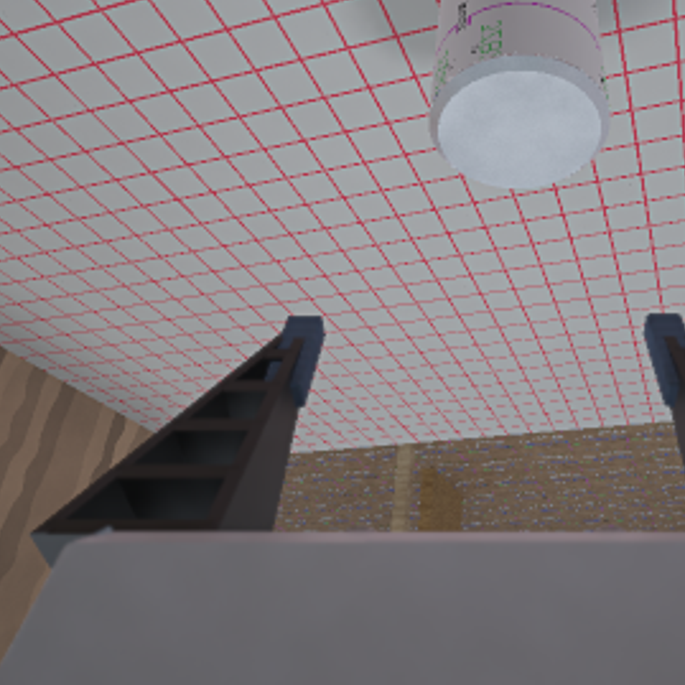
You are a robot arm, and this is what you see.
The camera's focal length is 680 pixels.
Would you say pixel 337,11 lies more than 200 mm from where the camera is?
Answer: Yes
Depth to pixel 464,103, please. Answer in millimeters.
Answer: 249 mm
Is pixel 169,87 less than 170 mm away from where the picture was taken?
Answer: No
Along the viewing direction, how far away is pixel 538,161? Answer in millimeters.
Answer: 271 mm
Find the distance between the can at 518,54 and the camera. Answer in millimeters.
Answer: 230 mm
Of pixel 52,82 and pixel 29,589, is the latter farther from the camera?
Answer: Yes
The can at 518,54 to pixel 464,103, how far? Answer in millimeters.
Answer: 29 mm
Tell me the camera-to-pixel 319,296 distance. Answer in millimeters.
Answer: 606 mm
